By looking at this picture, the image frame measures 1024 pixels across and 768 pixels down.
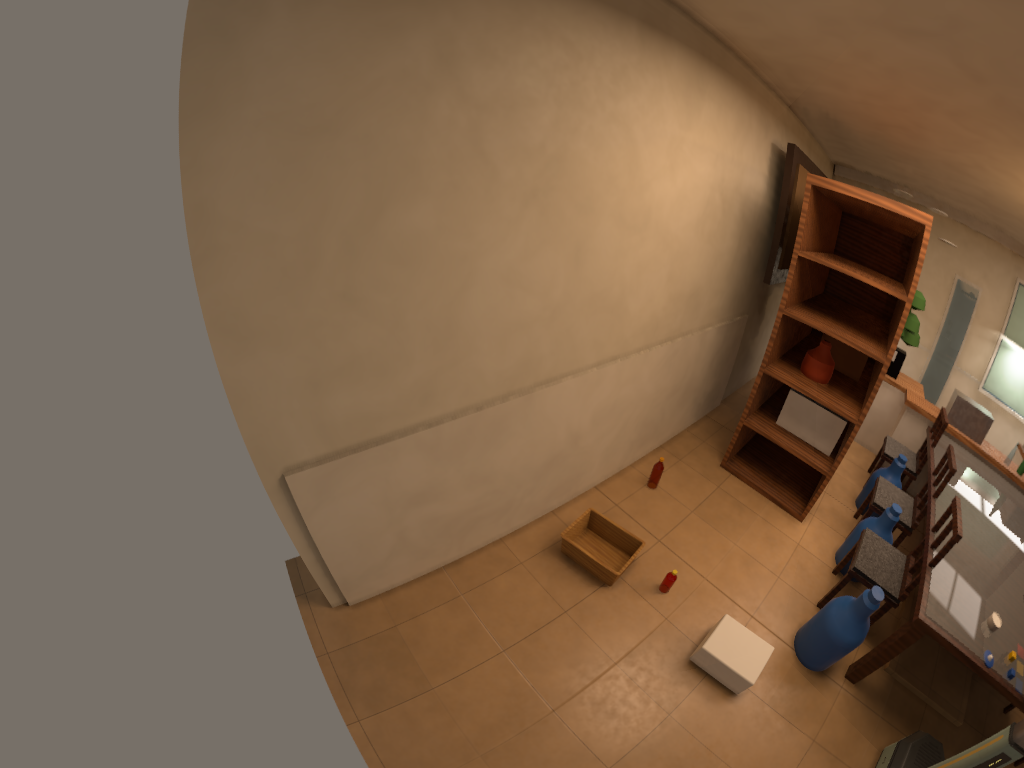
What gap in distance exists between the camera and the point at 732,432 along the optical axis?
11.131 ft

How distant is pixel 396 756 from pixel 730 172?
12.828 ft

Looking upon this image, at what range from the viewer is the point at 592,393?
219.2cm

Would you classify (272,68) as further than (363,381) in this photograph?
No

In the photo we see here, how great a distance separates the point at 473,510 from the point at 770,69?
360.2cm

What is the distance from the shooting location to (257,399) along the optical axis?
112.2cm

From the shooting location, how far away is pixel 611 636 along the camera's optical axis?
1.75 m

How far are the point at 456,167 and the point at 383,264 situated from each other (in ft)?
1.37

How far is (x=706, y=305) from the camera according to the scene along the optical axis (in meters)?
2.67

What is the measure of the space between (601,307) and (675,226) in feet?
2.41

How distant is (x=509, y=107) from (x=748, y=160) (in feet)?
7.24

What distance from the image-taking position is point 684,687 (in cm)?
144.3

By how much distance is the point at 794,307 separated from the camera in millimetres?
2303

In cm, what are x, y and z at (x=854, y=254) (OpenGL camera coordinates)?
(340.5, 128.7, -264.2)

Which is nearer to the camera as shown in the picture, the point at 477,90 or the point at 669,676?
the point at 477,90

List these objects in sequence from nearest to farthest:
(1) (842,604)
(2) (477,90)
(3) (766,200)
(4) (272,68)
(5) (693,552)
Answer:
(4) (272,68)
(2) (477,90)
(1) (842,604)
(5) (693,552)
(3) (766,200)

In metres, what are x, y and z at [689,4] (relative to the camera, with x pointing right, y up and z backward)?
(0.936, 2.001, -1.184)

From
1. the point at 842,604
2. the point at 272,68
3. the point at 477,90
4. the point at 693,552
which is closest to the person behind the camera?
the point at 272,68

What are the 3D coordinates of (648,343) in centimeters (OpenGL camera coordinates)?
(87.7, 26.0, -238.1)

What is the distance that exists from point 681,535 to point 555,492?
0.95 m

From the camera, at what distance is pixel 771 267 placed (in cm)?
277.6

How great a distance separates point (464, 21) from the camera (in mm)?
892

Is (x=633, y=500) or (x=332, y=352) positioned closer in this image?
(x=332, y=352)
